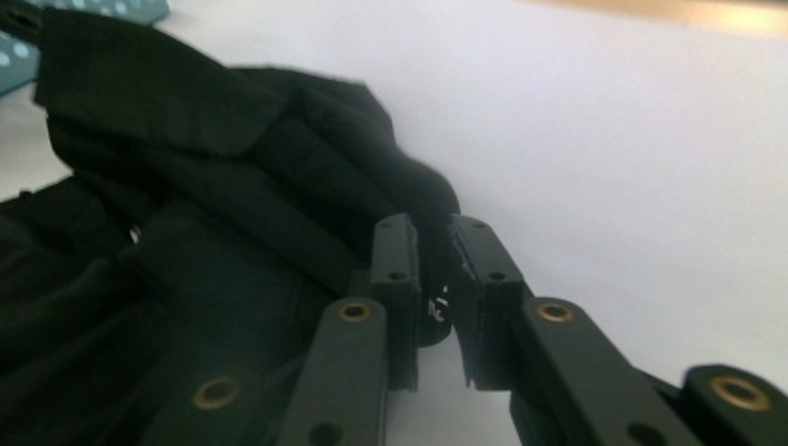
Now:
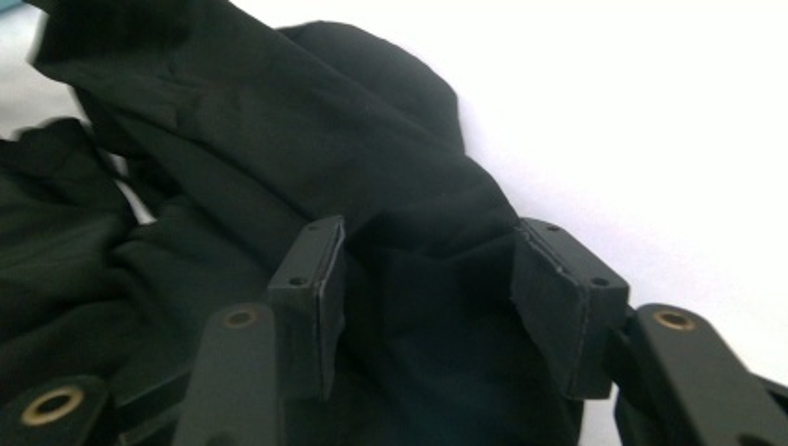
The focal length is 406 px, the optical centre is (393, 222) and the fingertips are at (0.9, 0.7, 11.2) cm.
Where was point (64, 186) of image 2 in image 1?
[77, 240]
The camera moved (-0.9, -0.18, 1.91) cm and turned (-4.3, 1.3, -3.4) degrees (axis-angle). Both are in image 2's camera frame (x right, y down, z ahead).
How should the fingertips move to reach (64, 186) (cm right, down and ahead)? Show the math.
In image 1: (77, 240)
Lens distortion: small
Corrected for the turn = (77, 240) rotated by (4.3, -1.3, 3.4) degrees = (62, 190)
Disparity in y = 190 - 186 = 4 px, too small to triangulate
Estimated depth: about 19.1 cm
Right of the camera: about -15.7 cm
Down from the camera: about -1.7 cm
Offset = (right, down, depth) - fingertips = (-15.7, -1.7, 19.1) - (0.9, 0.7, 11.2) = (-16.6, -2.4, 7.9) cm
Between the fingers? no
